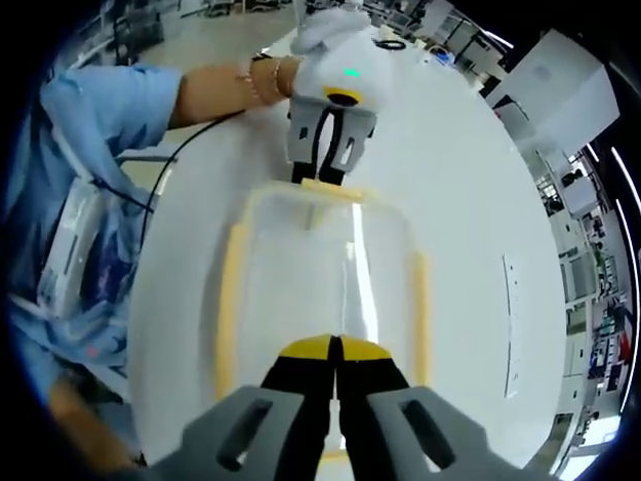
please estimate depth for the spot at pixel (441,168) About 34.0 centimeters
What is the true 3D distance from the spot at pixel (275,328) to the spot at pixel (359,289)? About 9.4 centimeters
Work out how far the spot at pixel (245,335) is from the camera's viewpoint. About 17.4 centimeters
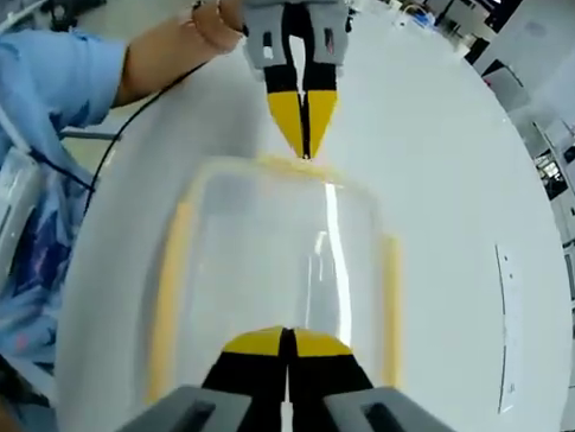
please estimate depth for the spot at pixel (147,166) About 22.6 centimeters
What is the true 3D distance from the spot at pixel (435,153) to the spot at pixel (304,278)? About 31.9 centimeters
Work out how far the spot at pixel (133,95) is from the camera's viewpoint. About 25.9 centimeters
